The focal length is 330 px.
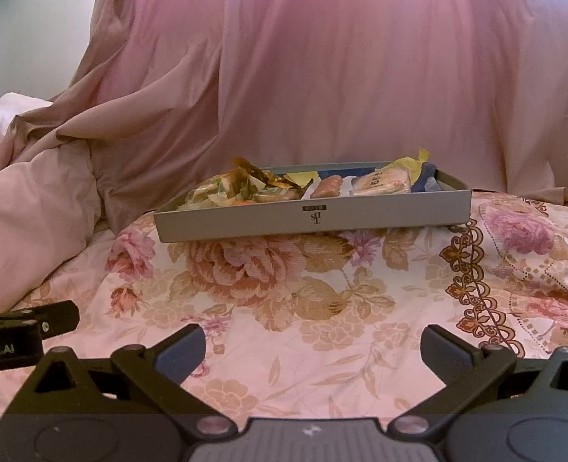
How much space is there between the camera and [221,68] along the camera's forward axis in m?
0.530

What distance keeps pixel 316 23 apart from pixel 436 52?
239mm

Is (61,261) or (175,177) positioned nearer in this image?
(61,261)

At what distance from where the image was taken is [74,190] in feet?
1.551

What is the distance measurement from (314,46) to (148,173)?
0.394 metres

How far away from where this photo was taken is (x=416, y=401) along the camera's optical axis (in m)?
0.210

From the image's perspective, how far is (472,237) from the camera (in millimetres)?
327

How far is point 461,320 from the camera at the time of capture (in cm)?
28.9

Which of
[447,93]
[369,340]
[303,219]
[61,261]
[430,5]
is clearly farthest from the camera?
[447,93]

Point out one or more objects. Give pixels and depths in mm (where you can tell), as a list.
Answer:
- pink curtain (356, 58): 554 mm
- reddish sausage (326, 188)
- pale wrapped pastry (383, 181): 351 mm
- grey box (401, 212): 328 mm
- snacks (242, 192): 418 mm

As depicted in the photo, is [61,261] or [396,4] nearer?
[61,261]

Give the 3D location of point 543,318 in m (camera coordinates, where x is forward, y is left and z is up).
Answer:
(0.245, -0.249, -0.082)

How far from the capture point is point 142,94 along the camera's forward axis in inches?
18.96

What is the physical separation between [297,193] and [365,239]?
0.108 metres

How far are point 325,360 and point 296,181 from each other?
0.362 meters

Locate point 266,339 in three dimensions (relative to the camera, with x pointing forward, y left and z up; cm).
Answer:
(30.6, 1.8, -10.1)

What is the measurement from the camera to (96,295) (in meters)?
0.380

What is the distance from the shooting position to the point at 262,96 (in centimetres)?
63.1
